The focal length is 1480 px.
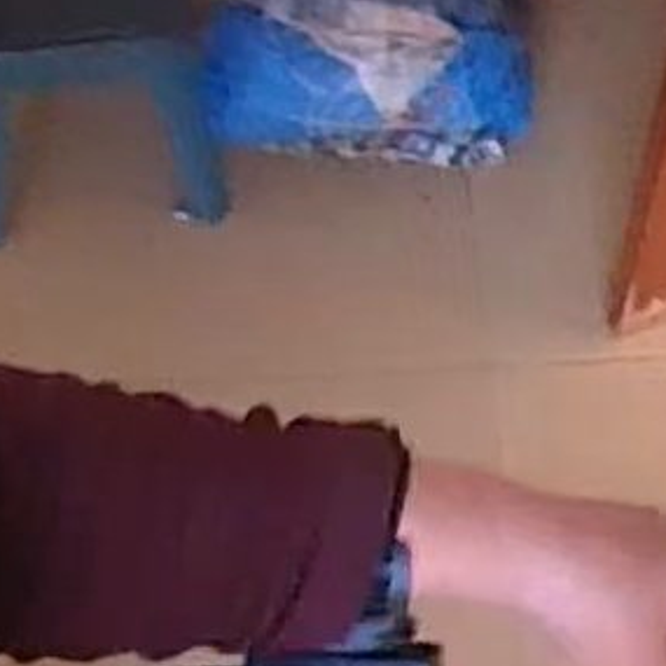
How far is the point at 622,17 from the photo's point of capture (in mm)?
2249

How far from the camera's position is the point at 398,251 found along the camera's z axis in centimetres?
186.6

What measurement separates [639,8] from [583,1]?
87 millimetres

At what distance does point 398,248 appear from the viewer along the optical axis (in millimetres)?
1866

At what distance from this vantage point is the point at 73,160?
178.8cm

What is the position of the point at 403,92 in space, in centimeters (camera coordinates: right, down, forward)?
(8.5, -29.2, 178.8)

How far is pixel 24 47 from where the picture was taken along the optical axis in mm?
1588

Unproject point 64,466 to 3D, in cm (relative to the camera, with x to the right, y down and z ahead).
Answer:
(-8.7, 4.3, 49.0)

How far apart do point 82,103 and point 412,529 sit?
131.6 centimetres

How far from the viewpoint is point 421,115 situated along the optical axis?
71.32 inches

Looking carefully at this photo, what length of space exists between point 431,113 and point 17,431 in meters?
1.378

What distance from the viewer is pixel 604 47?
2252 mm

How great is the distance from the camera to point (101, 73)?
169.9 cm

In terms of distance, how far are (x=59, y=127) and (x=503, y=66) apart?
54.4 cm

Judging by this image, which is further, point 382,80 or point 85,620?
point 382,80

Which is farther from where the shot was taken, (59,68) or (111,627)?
(59,68)

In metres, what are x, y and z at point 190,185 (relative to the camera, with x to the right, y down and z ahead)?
(-0.174, -0.180, 1.821)

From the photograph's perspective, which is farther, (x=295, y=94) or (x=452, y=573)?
(x=295, y=94)

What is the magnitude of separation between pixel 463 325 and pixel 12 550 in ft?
4.603

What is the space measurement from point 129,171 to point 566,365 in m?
0.589

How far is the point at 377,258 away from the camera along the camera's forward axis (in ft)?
6.102
